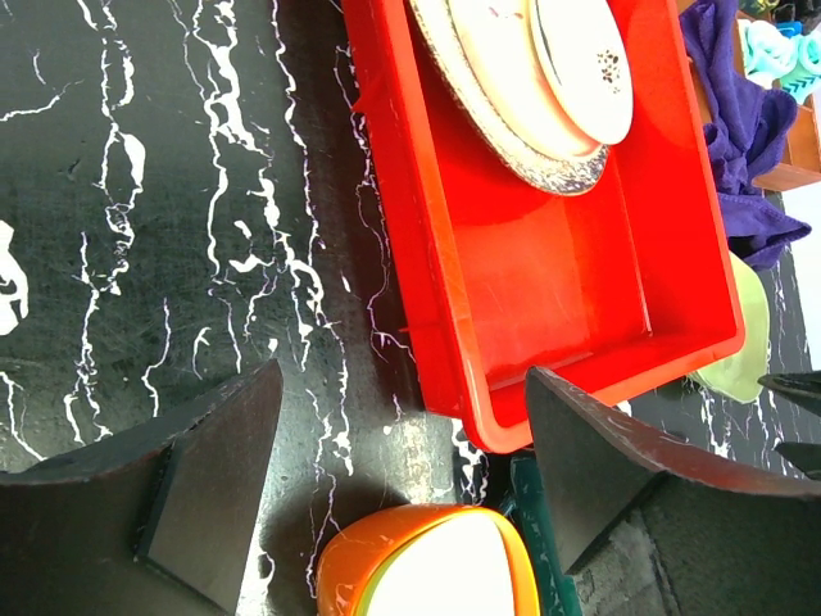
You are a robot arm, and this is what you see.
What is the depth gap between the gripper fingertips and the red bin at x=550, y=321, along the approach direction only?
approx. 17 cm
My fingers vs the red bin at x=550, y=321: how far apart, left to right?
right: 11 cm
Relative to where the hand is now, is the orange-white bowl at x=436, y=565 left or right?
right
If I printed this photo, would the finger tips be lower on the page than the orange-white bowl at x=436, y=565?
no
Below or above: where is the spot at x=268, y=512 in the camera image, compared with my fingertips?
below
